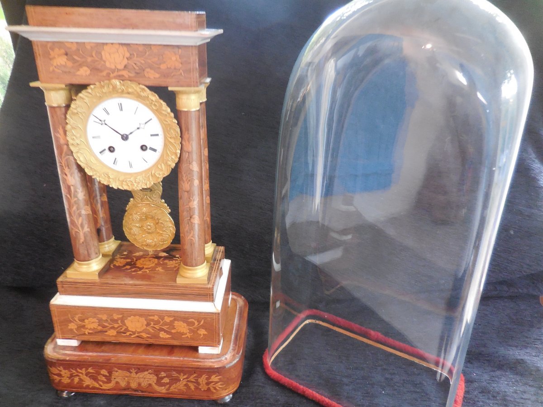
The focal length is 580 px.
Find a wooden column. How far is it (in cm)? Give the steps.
Position in the image: (73, 187)
Endpoints: (50, 83), (90, 279)
Span in the image = sqrt((90 - 50)^2 + (279 - 83)^2) = 200 px
Real span: about 24.3 cm
Distance = focal length * real span / span in the image = 580 * 24.3 / 200 = 70.5 cm
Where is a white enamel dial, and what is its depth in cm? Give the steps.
Position in the image: (125, 134)
Endpoints: (94, 108), (155, 161)
Span in the image = sqrt((155 - 94)^2 + (161 - 108)^2) = 81 px
Real span: about 9.5 cm
Distance = focal length * real span / span in the image = 580 * 9.5 / 81 = 68.0 cm
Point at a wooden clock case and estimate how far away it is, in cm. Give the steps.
Position in the image: (125, 280)
Endpoints: (111, 11), (157, 394)
Span in the image = sqrt((157 - 111)^2 + (394 - 11)^2) = 386 px
Real span: about 48.8 cm
Distance = focal length * real span / span in the image = 580 * 48.8 / 386 = 73.3 cm
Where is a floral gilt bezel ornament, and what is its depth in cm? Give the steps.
Position in the image: (92, 158)
Endpoints: (73, 101), (170, 170)
Span in the image = sqrt((170 - 73)^2 + (170 - 101)^2) = 119 px
Real span: about 13.8 cm
Distance = focal length * real span / span in the image = 580 * 13.8 / 119 = 67.3 cm
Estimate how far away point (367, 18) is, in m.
0.668
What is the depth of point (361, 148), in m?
0.748
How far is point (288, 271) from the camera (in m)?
0.824
